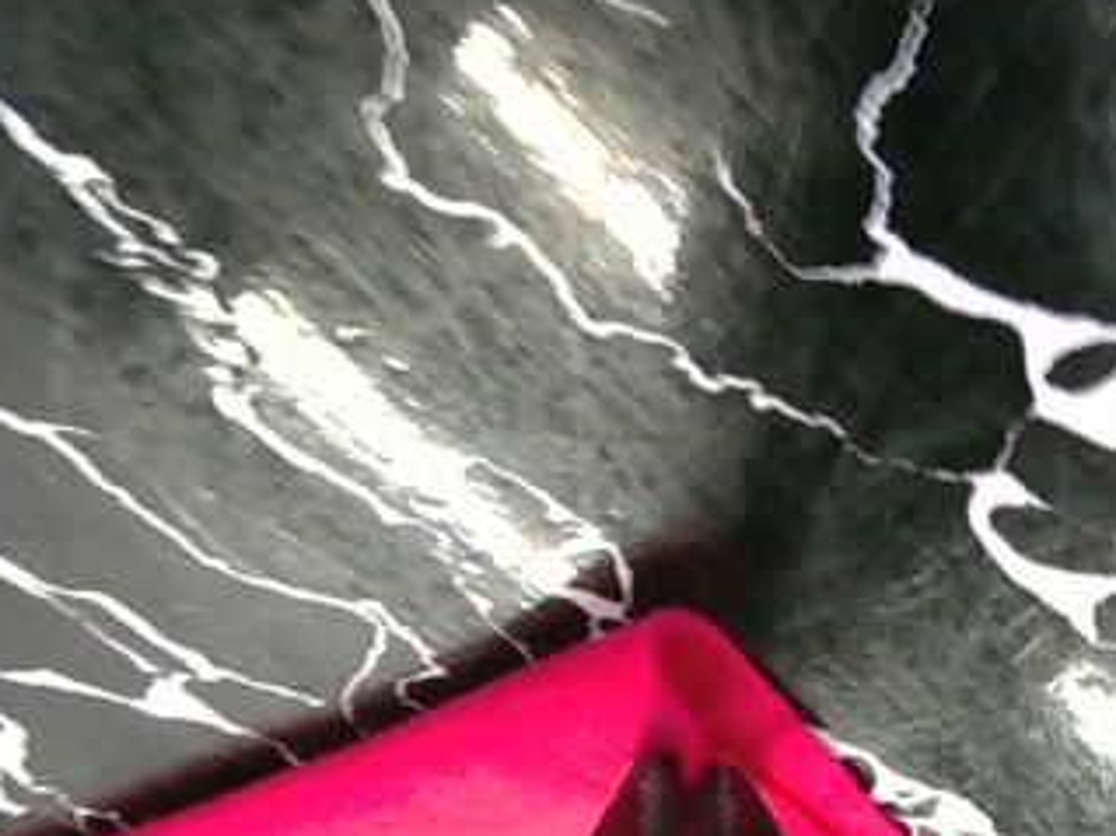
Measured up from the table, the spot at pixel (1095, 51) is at 0 cm.
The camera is 10 cm above the table.
